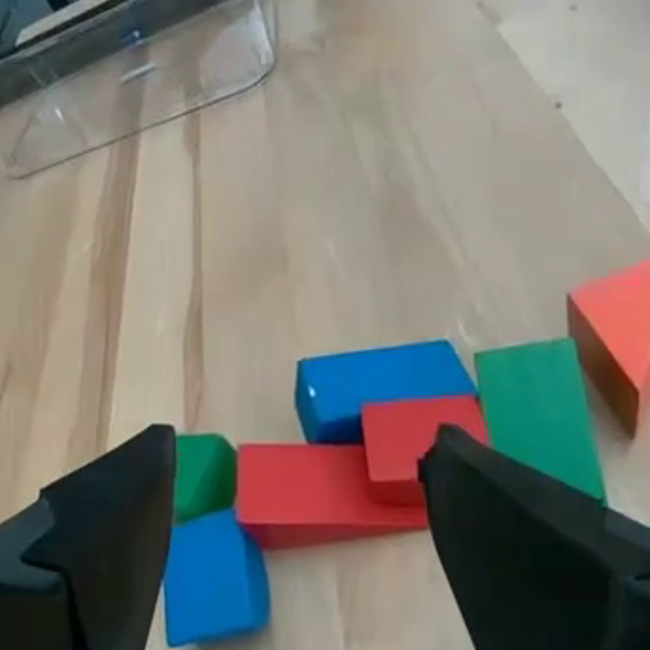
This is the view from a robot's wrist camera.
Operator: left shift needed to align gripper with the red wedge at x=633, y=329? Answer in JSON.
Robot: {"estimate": false}
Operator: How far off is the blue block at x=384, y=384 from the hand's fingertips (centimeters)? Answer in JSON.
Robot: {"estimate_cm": 11.8}
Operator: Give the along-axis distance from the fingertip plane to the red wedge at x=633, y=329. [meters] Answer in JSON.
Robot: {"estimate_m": 0.075}
